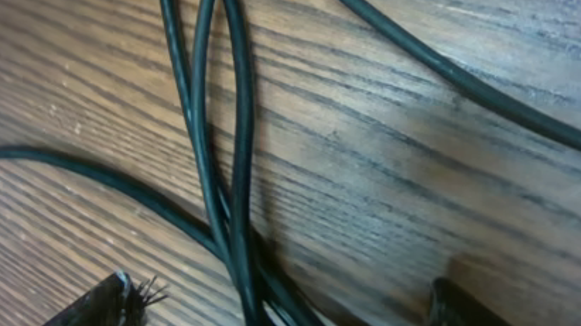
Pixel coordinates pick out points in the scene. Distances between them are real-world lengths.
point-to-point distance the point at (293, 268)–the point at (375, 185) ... 1.3 inches.
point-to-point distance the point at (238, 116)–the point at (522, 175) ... 2.9 inches.
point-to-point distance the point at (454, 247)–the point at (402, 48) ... 2.0 inches.
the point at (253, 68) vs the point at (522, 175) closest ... The point at (522, 175).
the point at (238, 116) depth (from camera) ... 5.0 inches.
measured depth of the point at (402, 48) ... 4.5 inches.
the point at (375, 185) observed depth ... 4.7 inches.
